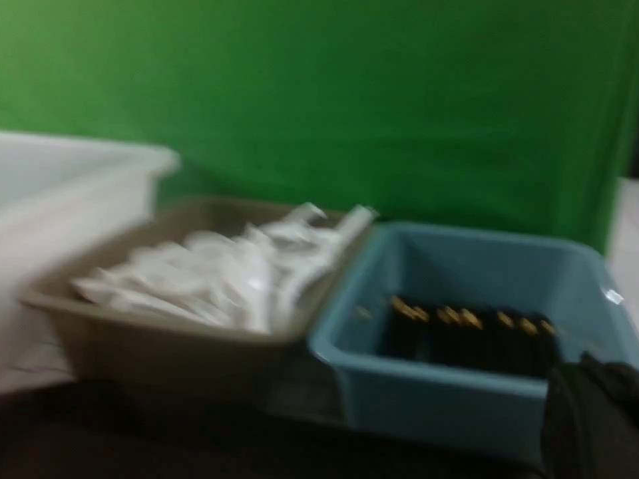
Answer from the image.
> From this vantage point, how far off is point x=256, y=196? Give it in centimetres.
74.7 centimetres
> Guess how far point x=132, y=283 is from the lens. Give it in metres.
0.536 metres
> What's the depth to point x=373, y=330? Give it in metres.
0.567 metres
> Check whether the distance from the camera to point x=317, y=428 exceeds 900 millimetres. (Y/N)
N
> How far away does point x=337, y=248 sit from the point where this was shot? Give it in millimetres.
630 millimetres
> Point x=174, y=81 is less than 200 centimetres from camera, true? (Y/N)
Y
